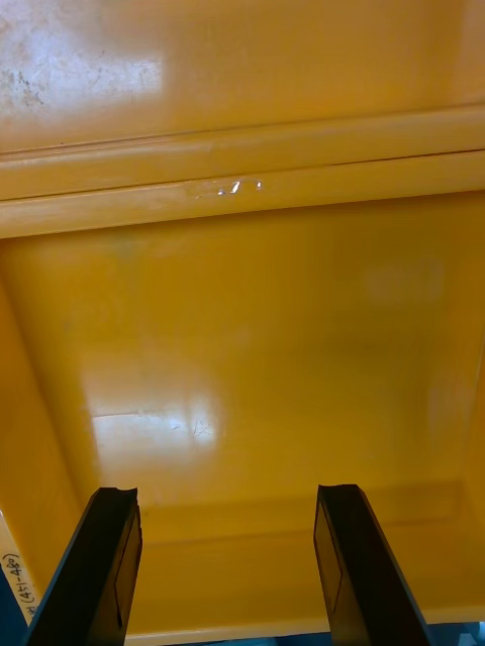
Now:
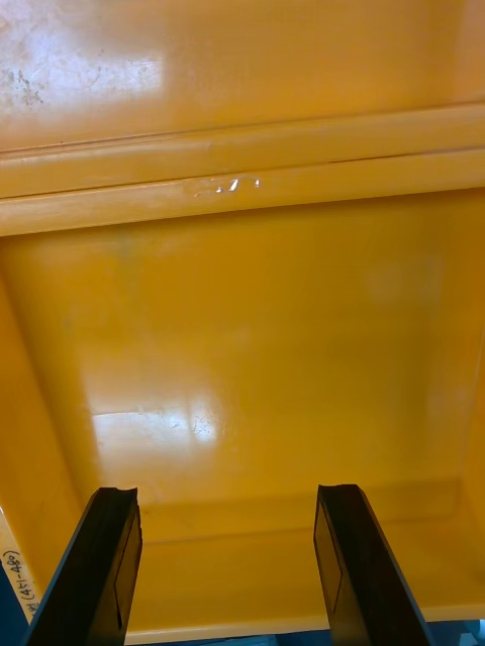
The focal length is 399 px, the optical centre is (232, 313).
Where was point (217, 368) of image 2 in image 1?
[218, 370]
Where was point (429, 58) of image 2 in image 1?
[431, 59]
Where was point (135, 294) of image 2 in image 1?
[136, 296]
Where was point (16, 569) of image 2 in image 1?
[16, 572]
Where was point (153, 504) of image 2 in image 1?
[153, 506]
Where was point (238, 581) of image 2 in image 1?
[239, 584]
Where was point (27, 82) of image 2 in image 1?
[27, 83]
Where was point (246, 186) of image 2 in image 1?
[247, 188]
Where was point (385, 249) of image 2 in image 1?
[386, 251]
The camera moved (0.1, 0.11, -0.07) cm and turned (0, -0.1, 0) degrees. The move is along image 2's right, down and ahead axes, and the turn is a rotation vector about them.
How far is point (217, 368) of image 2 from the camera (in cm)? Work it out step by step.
Match in image 1: (218, 370)
Lens distortion: small
Corrected for the turn = (218, 370) rotated by (0, 0.1, 0) degrees = (219, 370)
Shift in x = 219 − 217 = 2 px, too small to triangulate
Estimated depth ≈ 26.7 cm
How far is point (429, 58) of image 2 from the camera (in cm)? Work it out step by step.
Match in image 1: (431, 59)
Lens distortion: small
Corrected for the turn = (431, 59) rotated by (0, 0.1, 0) degrees = (432, 59)
Shift in x = 432 − 429 = 3 px, too small to triangulate
Estimated depth ≈ 20.0 cm
